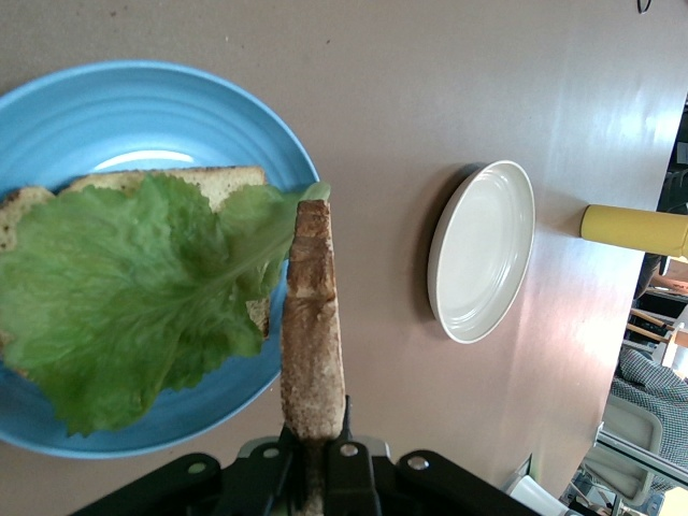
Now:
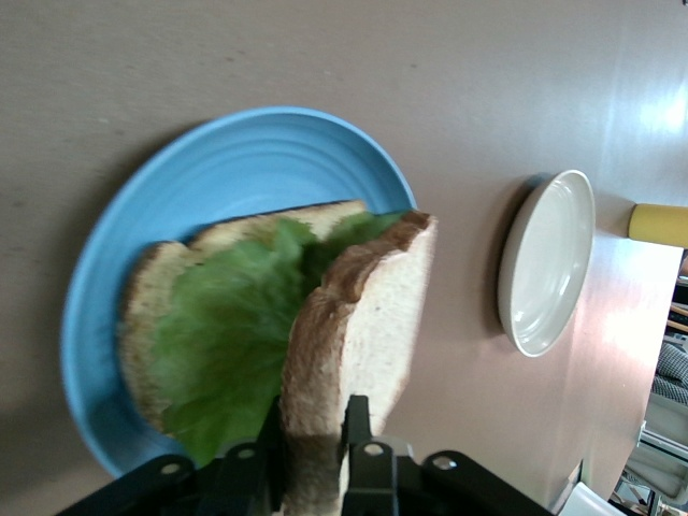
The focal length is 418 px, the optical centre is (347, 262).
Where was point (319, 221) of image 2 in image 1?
[209, 183]
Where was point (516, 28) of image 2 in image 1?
[447, 15]
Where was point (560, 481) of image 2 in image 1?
[506, 473]
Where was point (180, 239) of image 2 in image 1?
[49, 186]
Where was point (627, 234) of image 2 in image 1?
[579, 234]
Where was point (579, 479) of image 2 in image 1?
[527, 473]
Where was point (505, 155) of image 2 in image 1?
[436, 140]
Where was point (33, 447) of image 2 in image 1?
out of view
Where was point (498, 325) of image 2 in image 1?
[428, 310]
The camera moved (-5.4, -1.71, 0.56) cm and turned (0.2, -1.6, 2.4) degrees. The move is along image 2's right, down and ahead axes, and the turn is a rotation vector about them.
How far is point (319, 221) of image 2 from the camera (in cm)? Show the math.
Match in image 1: (209, 183)
Lens distortion: small
Without the rotation = (209, 183) rotated by (-0.2, 1.6, -2.4) degrees = (219, 191)
Shift in x = 219 - 319 = -100 px
Pixels from centre = 219 - 347 = -128 px
Depth = (focal length × move right - pixels from centre × move ahead) / shift = (418 × (-5.4) - (-128) × 0.56) / (-100) = (-2257.2 - (-71.68)) / (-100) = -2185.52 / (-100) = 21.9 cm
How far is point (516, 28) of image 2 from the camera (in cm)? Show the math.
Match in image 1: (447, 15)
Lens distortion: small
Without the rotation = (447, 15) rotated by (-0.2, 1.6, -2.4) degrees = (449, 11)
Shift in x = 449 - 516 = -67 px
Pixels from centre = 449 - 347 = 102 px
Depth = (focal length × move right - pixels from centre × move ahead) / shift = (418 × (-5.4) - 102 × 0.56) / (-67) = (-2257.2 - 57.12) / (-67) = -2314.32 / (-67) = 34.5 cm
